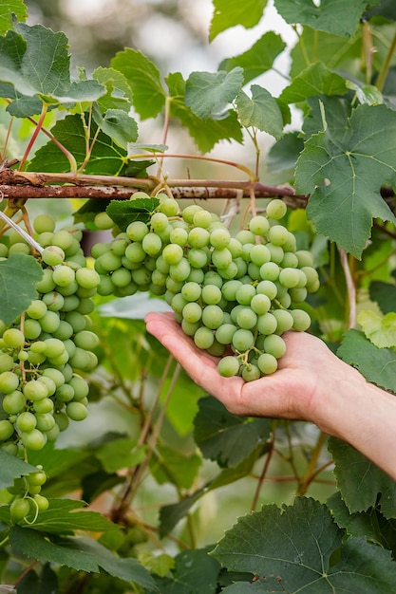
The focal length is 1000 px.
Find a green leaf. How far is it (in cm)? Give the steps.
Position in the image: (78, 556)
Endpoints: (9, 535), (150, 577)
Size in pixels = sqrt((150 - 9)**2 + (577 - 535)**2) = 147 px
Real size ~ 12.8 cm
Distance = focal length * real size / size in pixels = 1000 * 12.8 / 147 = 87.1 cm
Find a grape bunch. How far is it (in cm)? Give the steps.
Position in the image: (216, 280)
Endpoints: (102, 221), (309, 320)
Size in pixels = sqrt((309 - 102)**2 + (320 - 221)**2) = 229 px
Real size ~ 20.3 cm
Distance = focal length * real size / size in pixels = 1000 * 20.3 / 229 = 88.6 cm
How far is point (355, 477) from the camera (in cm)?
89.5
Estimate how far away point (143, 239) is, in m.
0.882
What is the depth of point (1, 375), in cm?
82.1
